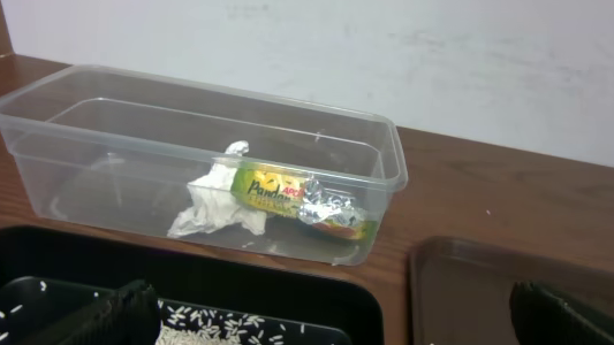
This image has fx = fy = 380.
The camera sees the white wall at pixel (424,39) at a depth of 54.1 cm.
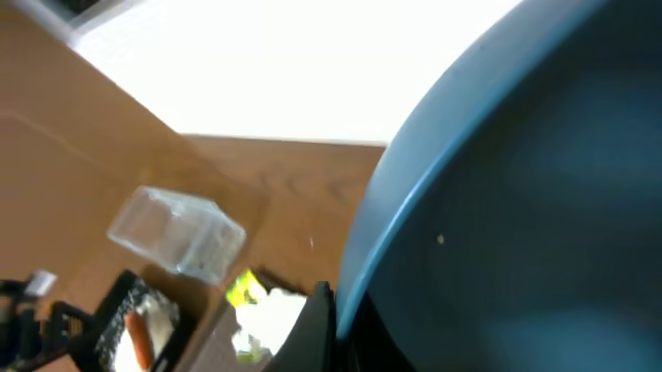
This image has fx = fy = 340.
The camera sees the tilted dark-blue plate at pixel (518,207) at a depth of 11.7 cm.
